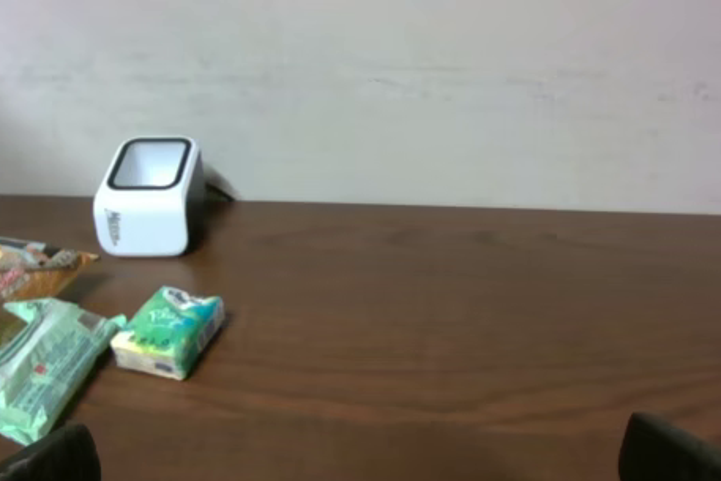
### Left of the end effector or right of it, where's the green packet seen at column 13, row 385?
Left.

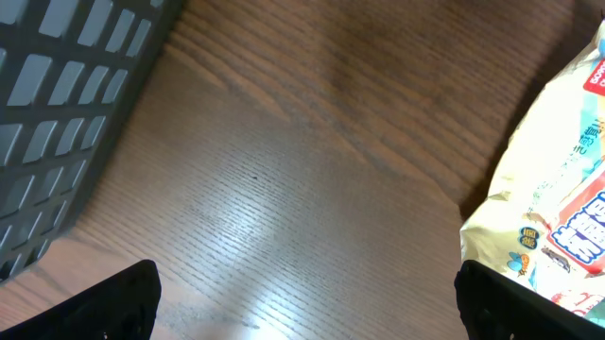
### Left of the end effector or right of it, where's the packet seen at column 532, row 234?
Right.

